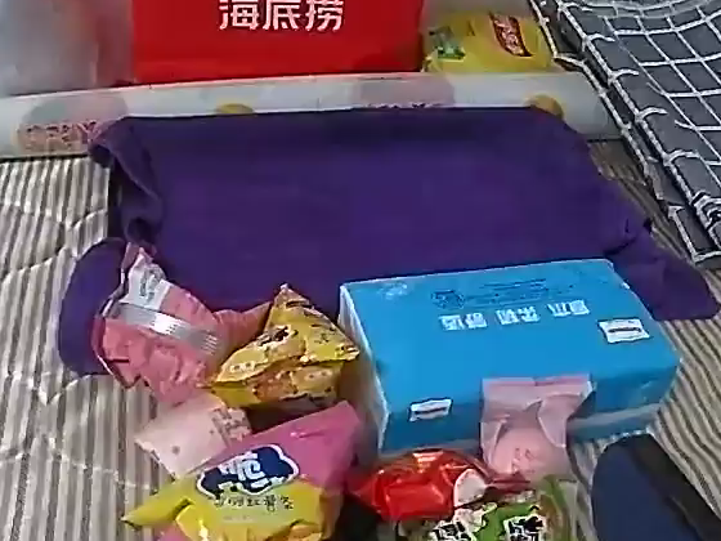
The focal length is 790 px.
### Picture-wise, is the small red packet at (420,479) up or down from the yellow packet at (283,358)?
down

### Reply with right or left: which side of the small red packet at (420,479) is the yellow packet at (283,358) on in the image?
left

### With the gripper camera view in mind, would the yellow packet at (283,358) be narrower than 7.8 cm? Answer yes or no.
yes

